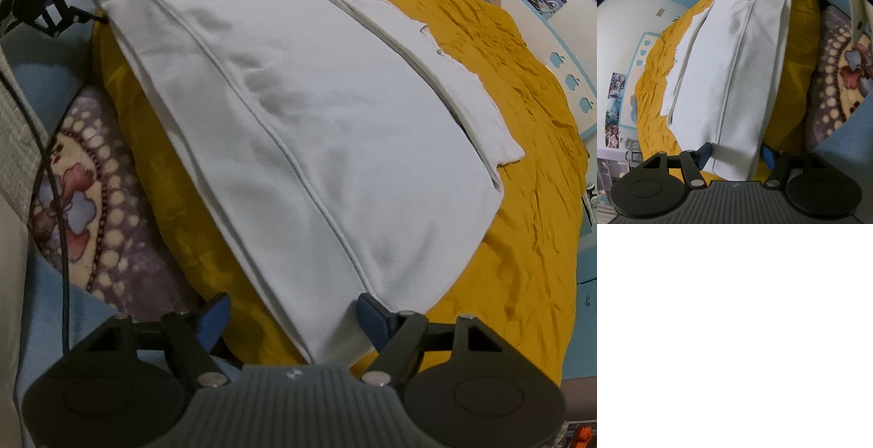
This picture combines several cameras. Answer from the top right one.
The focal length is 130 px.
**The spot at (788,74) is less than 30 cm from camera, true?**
yes

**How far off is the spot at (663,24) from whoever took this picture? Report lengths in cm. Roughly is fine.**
152 cm.

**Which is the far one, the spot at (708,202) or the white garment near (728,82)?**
The white garment near (728,82).

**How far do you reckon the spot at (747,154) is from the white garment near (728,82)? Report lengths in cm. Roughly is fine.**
The distance is about 8 cm.

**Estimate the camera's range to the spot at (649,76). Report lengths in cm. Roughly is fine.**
127 cm, roughly.

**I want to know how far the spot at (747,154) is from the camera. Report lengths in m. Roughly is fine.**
Depth: 0.13 m.

